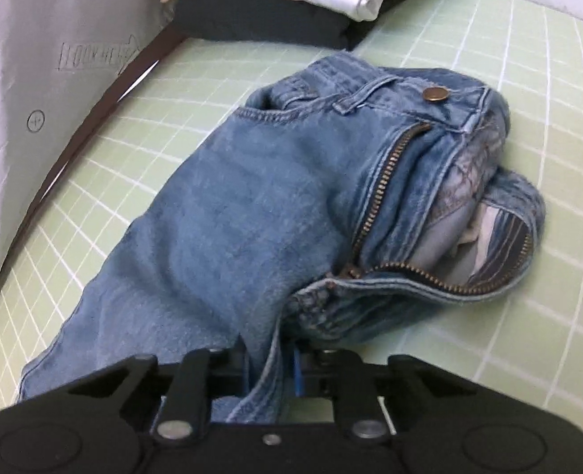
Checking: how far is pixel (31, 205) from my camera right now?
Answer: 35.9 centimeters
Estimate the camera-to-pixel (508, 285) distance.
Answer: 14.0 centimeters
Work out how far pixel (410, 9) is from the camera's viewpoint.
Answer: 32.6 centimeters
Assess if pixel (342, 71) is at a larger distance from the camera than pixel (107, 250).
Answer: no
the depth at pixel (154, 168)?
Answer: 31.8 centimeters
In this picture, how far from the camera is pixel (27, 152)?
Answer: 31.2 centimeters
